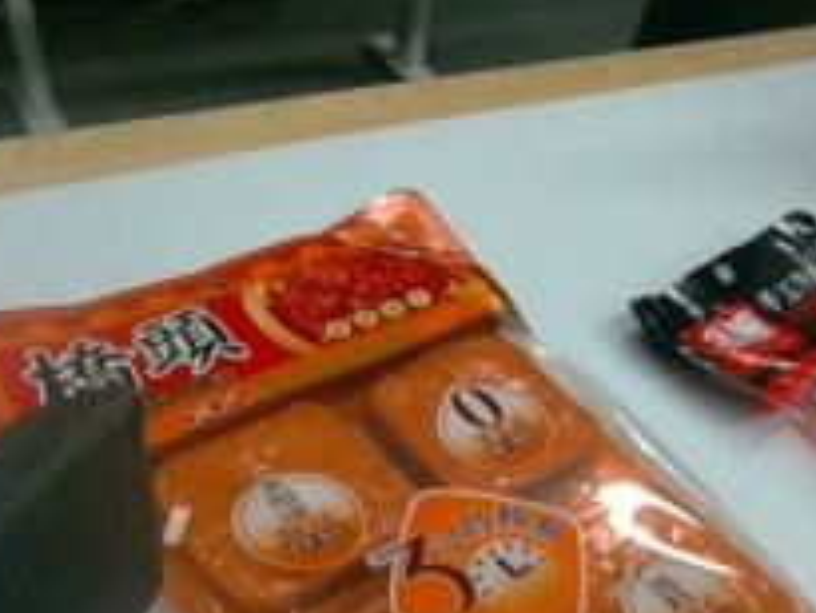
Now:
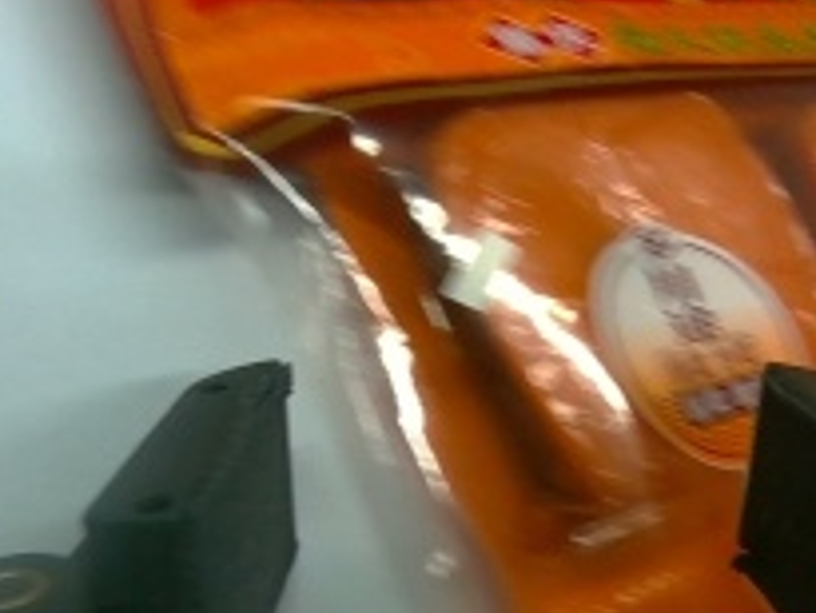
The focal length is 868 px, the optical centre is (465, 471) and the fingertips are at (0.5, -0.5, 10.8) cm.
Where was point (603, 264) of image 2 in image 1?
[240, 502]
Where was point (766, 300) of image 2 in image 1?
[338, 489]
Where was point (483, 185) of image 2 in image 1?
[175, 487]
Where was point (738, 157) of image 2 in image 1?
[326, 423]
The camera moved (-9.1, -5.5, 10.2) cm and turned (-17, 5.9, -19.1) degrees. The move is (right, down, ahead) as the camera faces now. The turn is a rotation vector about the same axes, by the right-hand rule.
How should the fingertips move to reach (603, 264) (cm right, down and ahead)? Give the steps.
In image 1: (240, 502)
Lens distortion: small
Without the rotation = (240, 502) rotated by (17, -5.9, 19.1) degrees = (177, 141)
Disparity in x = 177 - 603 = -426 px
Pixels from centre = 177 - 465 = -288 px
Depth = (focal length × move right - pixels from centre × move ahead) / disparity = (868 × (-9.1) - (-288) × 10.2) / (-426) = (-7898.8 - (-2937.6)) / (-426) = -4961.2 / (-426) = 11.6 cm
Right of the camera = (x - centre x) × depth / focal length = (603 - 465) × 11.6 / 868 = 1.8 cm
Down from the camera = (y - centre y) × depth / focal length = (264 - 471) × 11.6 / 868 = -2.8 cm
From the fingertips = (right, down, depth) - fingertips = (1.8, -2.8, 11.6) - (0.5, -0.5, 10.8) = (1.3, -2.3, 0.8) cm
If I closed now, would that point be between the fingertips? no
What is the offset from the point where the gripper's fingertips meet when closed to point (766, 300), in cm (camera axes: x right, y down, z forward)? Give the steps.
In image 1: (338, 489)
Lens distortion: small
Without the rotation = (338, 489) rotated by (17, -5.9, 19.1) degrees = (284, 165)
Disparity in x = 284 - 766 = -482 px
Pixels from centre = 284 - 465 = -181 px
Depth = (focal length × move right - pixels from centre × move ahead) / disparity = (868 × (-9.1) - (-181) × 10.2) / (-482) = (-7898.8 - (-1846.2)) / (-482) = -6052.6 / (-482) = 12.6 cm
Right of the camera = (x - centre x) × depth / focal length = (766 - 465) × 12.6 / 868 = 4.4 cm
Down from the camera = (y - centre y) × depth / focal length = (300 - 471) × 12.6 / 868 = -2.5 cm
From the fingertips = (right, down, depth) - fingertips = (4.4, -2.5, 12.6) - (0.5, -0.5, 10.8) = (3.9, -2.0, 1.8) cm
If I closed now, would that point be between the fingertips? no
